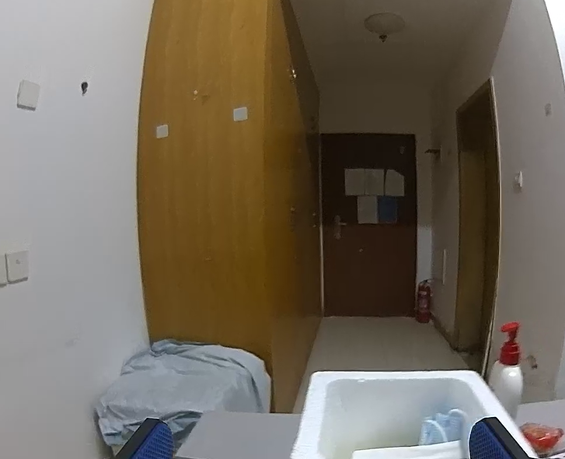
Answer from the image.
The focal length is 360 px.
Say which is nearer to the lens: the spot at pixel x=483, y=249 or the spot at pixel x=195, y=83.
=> the spot at pixel x=195, y=83
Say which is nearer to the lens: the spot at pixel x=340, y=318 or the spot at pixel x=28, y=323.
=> the spot at pixel x=28, y=323
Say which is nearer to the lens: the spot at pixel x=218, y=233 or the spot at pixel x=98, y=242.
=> the spot at pixel x=98, y=242
